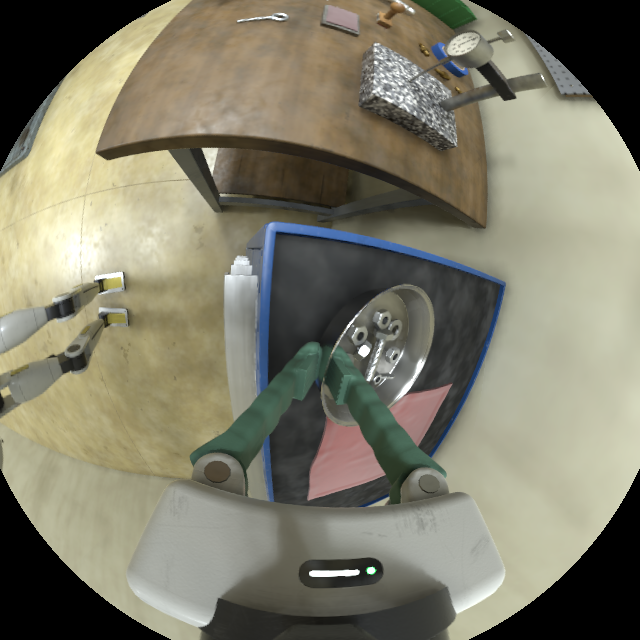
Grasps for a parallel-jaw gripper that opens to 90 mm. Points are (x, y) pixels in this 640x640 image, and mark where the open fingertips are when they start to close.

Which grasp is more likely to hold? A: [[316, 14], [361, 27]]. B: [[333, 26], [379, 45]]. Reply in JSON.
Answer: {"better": "A", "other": "finger_hits_object"}

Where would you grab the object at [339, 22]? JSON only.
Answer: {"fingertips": [[316, 14], [362, 29]]}

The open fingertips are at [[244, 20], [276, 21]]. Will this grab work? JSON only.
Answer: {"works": false, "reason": "finger_hits_object"}

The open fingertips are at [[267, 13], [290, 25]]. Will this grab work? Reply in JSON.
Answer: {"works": true}

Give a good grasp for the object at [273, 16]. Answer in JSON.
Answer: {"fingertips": [[266, 15], [288, 24]]}

